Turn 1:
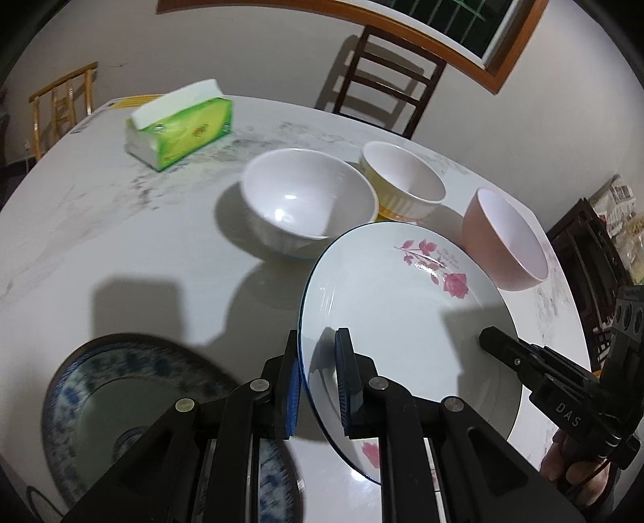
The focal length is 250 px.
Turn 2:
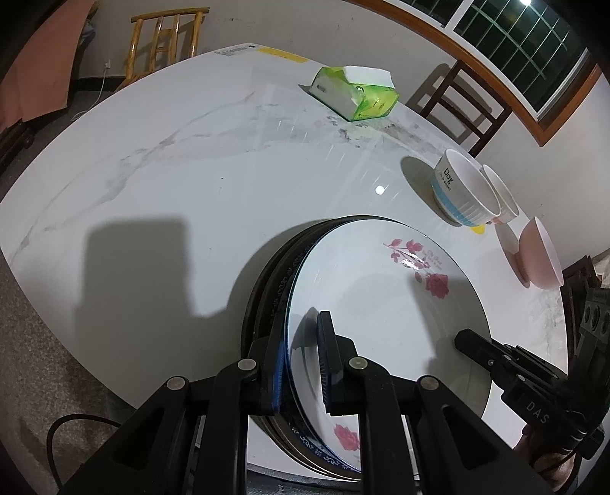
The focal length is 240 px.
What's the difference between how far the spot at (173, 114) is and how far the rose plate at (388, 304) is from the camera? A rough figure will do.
49 mm

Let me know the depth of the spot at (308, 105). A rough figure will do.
300 mm

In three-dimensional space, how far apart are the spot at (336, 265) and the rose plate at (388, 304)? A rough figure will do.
55 mm

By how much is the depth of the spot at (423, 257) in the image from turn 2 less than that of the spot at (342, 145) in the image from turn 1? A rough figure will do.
197 mm

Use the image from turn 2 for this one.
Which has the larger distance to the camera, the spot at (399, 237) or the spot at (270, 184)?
the spot at (270, 184)

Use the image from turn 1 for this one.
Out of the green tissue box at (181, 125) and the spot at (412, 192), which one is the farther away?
the spot at (412, 192)

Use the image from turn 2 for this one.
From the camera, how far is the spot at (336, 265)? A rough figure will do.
147 mm

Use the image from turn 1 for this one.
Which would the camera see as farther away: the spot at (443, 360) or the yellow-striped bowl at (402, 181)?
the yellow-striped bowl at (402, 181)

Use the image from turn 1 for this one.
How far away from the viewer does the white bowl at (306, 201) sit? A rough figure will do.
253 mm

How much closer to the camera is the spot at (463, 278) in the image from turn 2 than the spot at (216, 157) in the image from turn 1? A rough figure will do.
113 mm

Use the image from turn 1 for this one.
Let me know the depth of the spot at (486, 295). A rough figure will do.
167 mm

